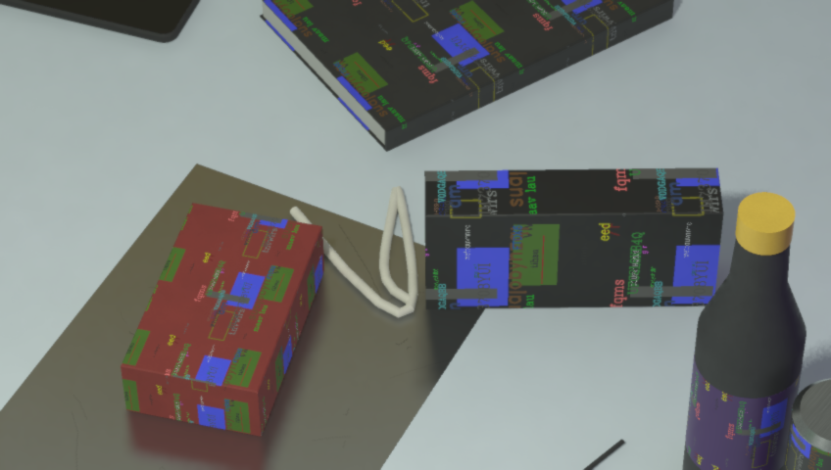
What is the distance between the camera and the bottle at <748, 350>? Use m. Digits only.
1.44
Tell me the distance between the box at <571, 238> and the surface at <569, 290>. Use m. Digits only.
0.05
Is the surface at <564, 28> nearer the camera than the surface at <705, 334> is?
No
